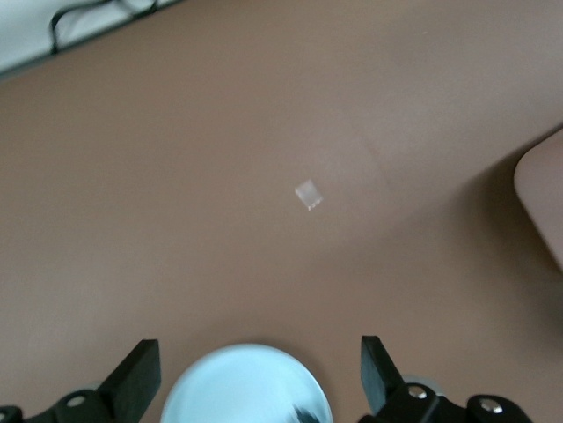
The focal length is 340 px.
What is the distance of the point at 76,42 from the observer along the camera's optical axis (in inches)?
16.03

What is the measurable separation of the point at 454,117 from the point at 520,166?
99 mm

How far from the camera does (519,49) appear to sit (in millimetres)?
458

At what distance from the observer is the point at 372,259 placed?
41.2 centimetres

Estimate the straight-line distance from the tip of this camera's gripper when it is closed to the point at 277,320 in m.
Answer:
0.239

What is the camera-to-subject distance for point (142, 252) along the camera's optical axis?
0.390 metres

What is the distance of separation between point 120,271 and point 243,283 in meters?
0.140

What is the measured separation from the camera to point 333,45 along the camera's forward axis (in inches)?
17.11

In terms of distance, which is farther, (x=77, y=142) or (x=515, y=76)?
(x=515, y=76)

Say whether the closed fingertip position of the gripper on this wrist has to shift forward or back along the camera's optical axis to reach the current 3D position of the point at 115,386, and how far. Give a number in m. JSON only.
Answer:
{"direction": "back", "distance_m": 0.050}

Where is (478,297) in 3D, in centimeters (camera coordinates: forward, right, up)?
(42.0, 24.2, -10.2)

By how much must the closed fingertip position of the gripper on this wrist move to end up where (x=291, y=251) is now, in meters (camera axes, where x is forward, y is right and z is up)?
(0.241, 0.019, 0.019)

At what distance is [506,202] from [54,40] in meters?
0.587

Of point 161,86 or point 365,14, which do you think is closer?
point 161,86

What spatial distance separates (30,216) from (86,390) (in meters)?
0.359

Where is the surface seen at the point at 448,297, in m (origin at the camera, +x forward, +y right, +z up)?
(0.416, 0.201, -0.101)

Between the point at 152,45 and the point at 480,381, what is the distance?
0.572 m

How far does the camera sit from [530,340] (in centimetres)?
42.0

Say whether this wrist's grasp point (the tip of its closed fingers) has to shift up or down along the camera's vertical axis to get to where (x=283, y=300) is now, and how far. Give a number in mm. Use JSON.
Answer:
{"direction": "down", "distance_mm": 38}

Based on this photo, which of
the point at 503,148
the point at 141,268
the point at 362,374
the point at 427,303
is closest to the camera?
the point at 362,374

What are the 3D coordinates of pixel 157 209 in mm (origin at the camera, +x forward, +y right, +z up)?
(396, -148, 7)

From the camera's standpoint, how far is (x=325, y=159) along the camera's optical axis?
419 mm

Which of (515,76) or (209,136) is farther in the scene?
(515,76)

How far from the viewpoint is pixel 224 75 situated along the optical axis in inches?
16.46

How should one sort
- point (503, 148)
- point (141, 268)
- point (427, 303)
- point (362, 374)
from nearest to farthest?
point (362, 374), point (141, 268), point (427, 303), point (503, 148)

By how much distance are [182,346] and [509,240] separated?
16.59 inches

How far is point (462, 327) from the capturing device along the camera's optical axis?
16.31 inches
